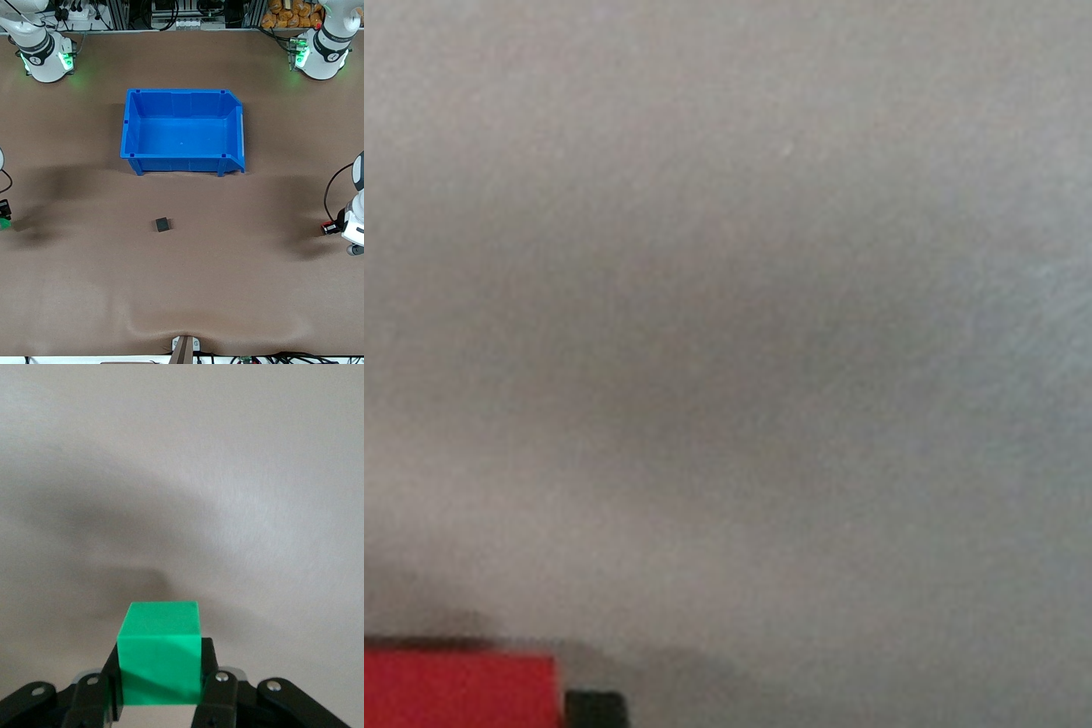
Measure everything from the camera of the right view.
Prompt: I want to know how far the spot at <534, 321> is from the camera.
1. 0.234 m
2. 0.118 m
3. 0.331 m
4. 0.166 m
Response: 4

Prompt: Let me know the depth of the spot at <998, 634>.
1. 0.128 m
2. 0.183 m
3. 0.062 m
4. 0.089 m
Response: 2

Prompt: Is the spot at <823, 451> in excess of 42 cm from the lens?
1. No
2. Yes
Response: 1

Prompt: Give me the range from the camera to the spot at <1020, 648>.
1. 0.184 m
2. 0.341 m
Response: 1

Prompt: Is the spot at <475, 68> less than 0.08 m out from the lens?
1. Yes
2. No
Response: 2

